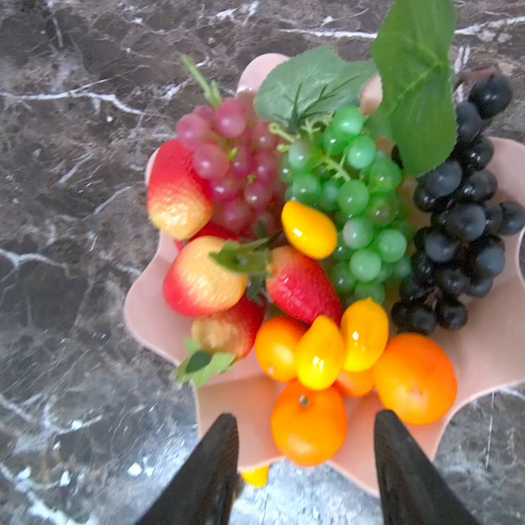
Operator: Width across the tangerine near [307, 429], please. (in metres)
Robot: 0.042 m
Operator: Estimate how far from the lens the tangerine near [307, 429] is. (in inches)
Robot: 6.1 in
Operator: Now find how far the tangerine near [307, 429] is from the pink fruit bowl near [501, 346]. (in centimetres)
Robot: 11.3 cm
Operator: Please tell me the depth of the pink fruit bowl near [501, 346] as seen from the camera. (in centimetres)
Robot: 16.2 cm
